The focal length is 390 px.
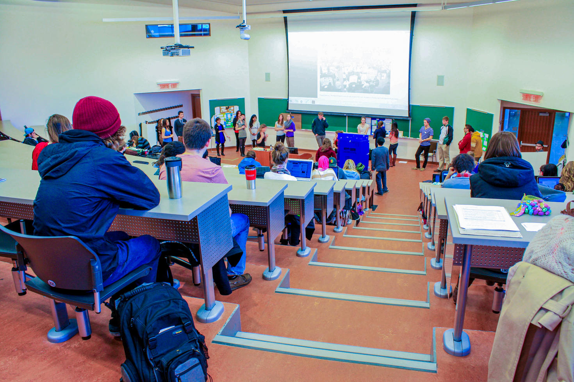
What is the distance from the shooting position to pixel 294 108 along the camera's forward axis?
13328 mm

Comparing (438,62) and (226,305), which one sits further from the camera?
(438,62)

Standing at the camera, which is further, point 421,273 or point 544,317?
point 421,273

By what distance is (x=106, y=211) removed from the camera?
1.86 metres

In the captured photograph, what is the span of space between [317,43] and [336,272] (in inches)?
406

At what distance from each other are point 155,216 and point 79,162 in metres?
0.43

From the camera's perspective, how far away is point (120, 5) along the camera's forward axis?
10438 mm

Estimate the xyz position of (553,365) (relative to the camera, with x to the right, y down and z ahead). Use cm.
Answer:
(90, 59, 132)

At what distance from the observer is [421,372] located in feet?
6.29

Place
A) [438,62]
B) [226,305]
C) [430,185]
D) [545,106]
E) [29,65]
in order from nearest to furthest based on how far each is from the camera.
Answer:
[226,305]
[430,185]
[545,106]
[29,65]
[438,62]

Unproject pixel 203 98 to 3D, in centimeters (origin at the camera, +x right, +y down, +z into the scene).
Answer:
(-275, -304, 1281)

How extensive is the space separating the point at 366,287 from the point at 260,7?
1095cm

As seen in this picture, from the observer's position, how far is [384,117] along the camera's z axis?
39.7 feet

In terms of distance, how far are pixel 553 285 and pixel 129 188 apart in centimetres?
177

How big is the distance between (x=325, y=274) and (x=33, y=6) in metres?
9.91

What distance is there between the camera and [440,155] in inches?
440

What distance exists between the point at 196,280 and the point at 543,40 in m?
8.36

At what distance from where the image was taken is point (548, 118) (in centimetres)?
898

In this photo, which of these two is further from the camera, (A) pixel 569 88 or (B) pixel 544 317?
(A) pixel 569 88

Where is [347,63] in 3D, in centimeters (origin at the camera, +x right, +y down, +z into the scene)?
(189, -400, 1221)

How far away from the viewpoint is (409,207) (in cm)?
839

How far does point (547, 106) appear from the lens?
7.63 meters

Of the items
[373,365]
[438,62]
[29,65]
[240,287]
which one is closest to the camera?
[373,365]
